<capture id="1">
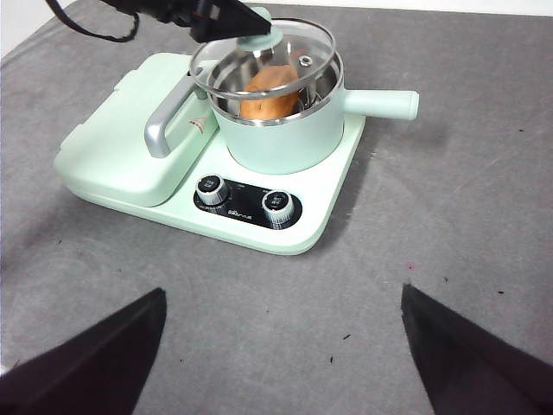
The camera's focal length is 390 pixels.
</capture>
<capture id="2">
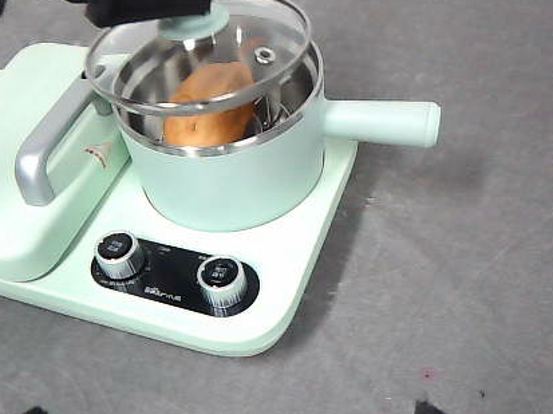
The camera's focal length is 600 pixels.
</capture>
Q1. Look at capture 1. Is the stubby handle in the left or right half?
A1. right

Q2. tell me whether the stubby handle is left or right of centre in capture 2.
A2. right

